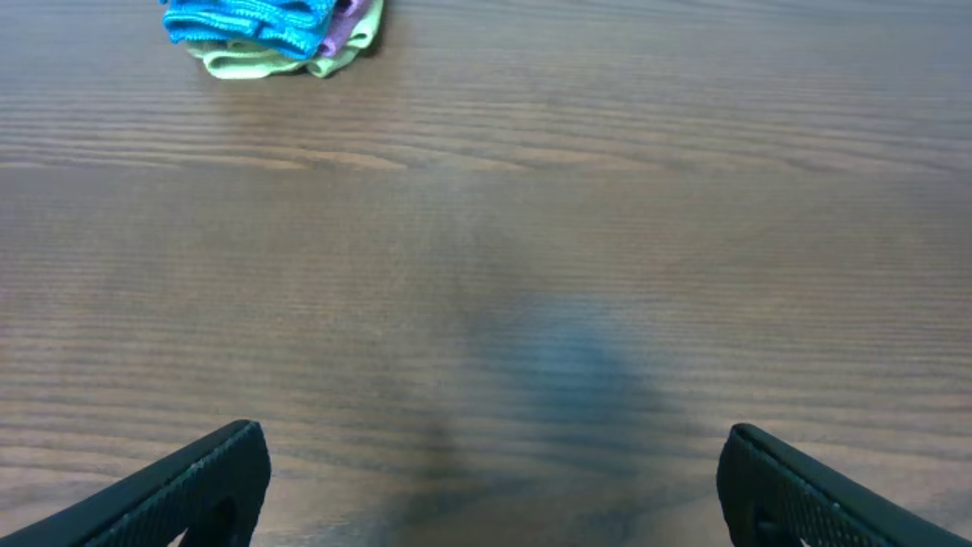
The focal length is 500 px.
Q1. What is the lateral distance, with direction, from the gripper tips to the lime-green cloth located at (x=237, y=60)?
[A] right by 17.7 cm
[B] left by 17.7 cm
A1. [B]

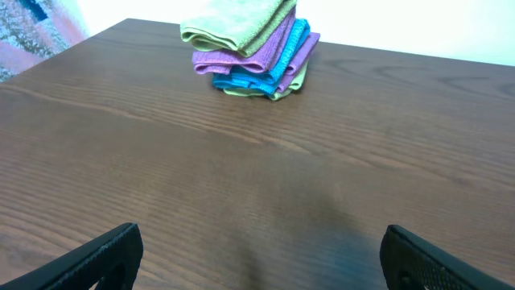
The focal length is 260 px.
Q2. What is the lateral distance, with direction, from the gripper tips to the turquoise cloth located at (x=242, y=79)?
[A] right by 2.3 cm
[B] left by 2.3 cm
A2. [B]

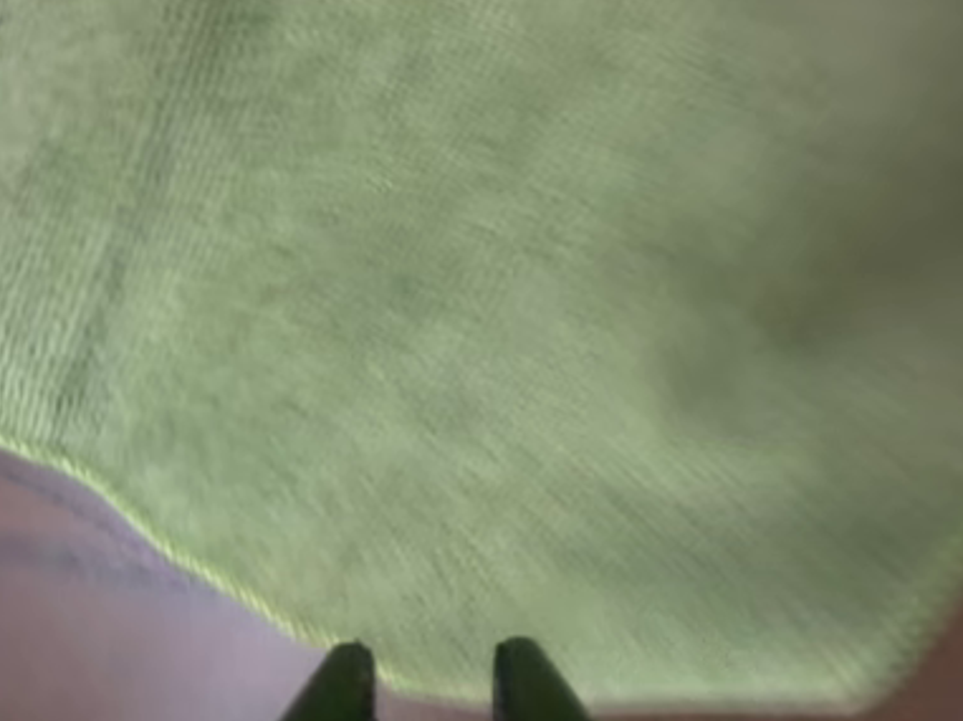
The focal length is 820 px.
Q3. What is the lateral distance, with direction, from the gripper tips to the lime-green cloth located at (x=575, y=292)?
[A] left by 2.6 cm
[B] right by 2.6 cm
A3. [B]

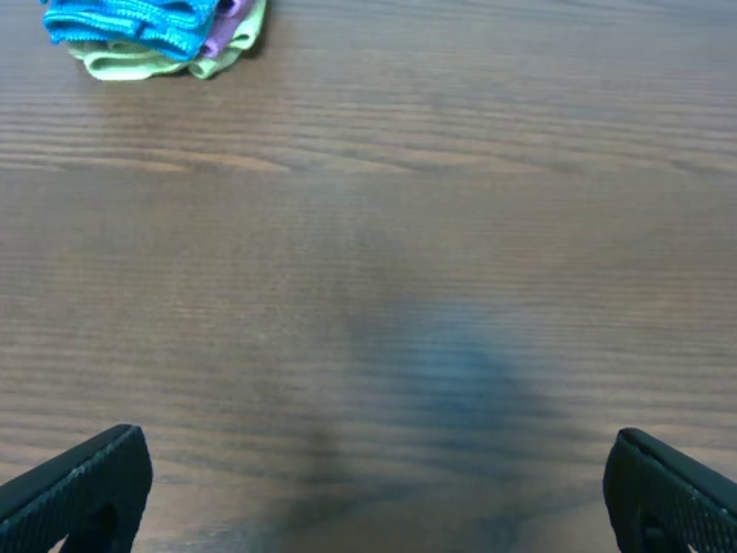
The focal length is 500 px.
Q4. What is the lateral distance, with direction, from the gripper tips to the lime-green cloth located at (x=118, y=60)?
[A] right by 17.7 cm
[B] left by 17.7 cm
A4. [B]

